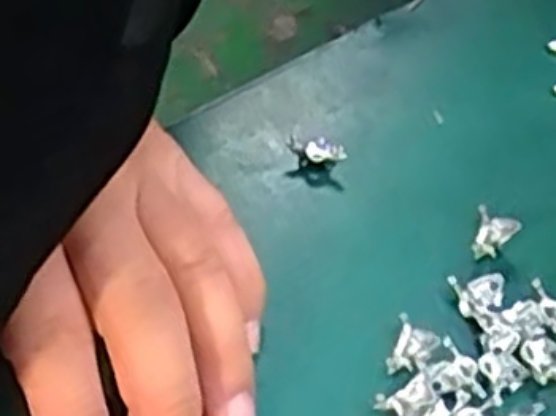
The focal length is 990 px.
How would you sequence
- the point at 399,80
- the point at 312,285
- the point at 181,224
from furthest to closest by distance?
1. the point at 399,80
2. the point at 312,285
3. the point at 181,224

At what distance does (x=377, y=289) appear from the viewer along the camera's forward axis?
28.1cm

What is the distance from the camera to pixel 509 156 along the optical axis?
12.44 inches

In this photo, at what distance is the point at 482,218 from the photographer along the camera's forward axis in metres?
0.291

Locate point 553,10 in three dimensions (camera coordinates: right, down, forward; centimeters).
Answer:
(9.9, -7.1, 36.0)

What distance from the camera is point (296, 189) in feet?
0.997

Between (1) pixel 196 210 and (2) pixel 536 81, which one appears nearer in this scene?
(1) pixel 196 210

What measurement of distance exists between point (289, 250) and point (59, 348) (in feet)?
0.288

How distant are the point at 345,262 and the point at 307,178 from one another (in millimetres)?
31

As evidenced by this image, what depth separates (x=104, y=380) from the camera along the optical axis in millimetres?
233

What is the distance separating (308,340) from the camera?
0.270 meters

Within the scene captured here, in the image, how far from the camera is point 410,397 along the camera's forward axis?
0.249 m

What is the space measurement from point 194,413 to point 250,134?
0.364 ft

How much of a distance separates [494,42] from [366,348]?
13.9 cm

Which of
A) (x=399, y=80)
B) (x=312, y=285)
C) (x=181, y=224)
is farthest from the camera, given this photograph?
(x=399, y=80)

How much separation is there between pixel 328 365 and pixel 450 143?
9.3 centimetres

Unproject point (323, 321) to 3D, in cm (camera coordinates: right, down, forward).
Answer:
(1.3, 3.2, 27.5)

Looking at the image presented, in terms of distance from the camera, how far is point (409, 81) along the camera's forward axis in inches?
13.18

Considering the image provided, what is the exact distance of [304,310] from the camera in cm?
27.8

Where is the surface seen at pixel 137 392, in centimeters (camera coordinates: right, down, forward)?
(-3.3, 4.3, 22.8)

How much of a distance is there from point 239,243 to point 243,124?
6.5cm

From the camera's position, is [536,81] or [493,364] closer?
[493,364]

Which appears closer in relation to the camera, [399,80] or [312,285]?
[312,285]
